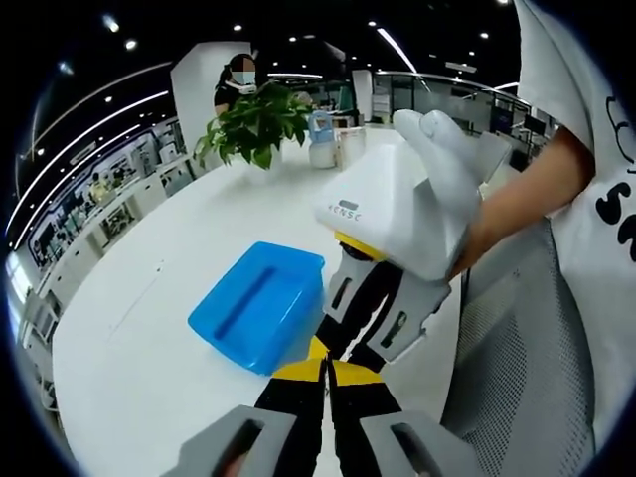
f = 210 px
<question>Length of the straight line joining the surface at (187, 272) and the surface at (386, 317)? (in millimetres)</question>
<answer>401 millimetres</answer>
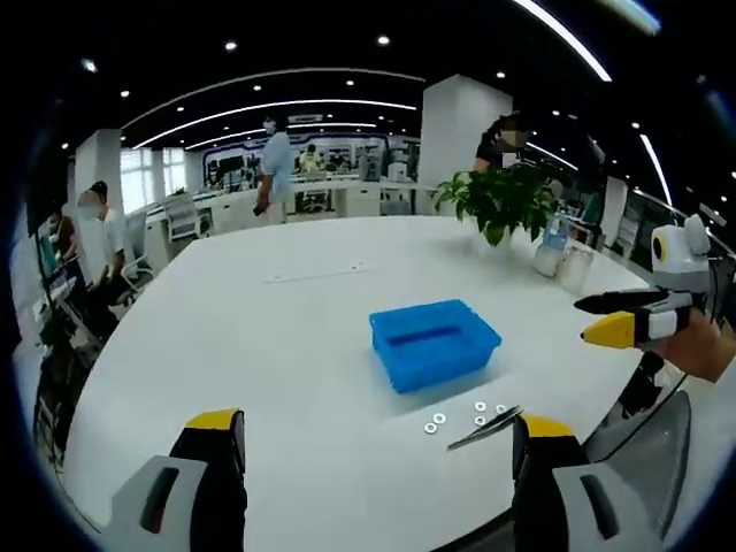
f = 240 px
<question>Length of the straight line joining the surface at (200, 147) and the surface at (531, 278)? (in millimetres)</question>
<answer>6468 millimetres</answer>
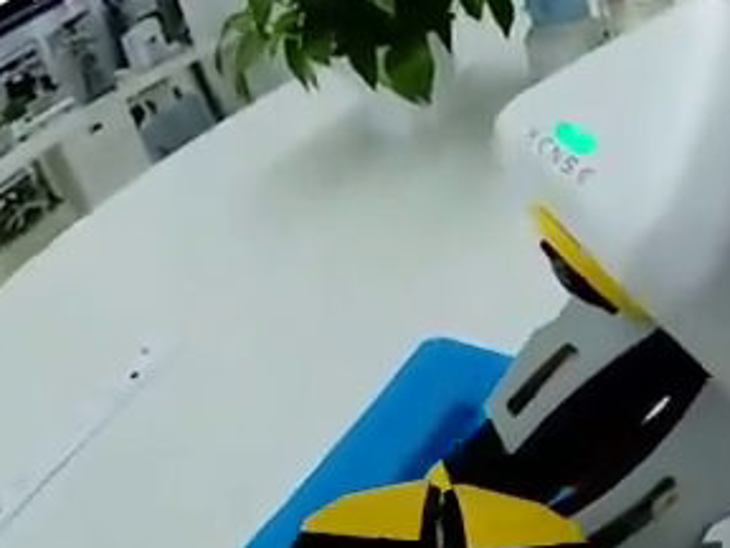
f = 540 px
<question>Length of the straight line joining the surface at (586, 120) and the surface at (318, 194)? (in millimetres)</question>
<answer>559 millimetres</answer>
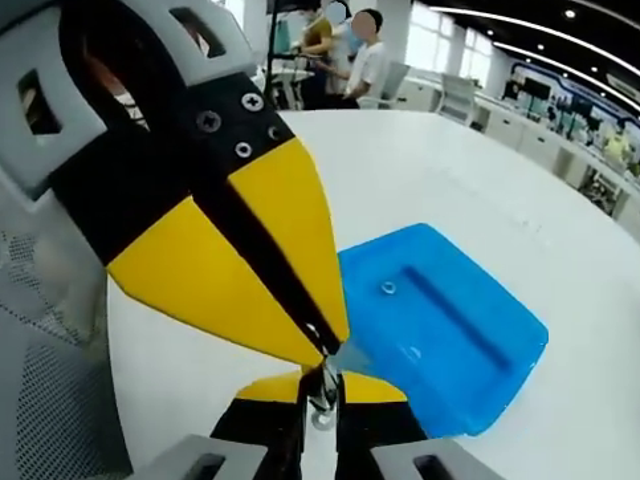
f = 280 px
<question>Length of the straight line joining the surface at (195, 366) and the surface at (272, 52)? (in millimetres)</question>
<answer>1897 millimetres</answer>
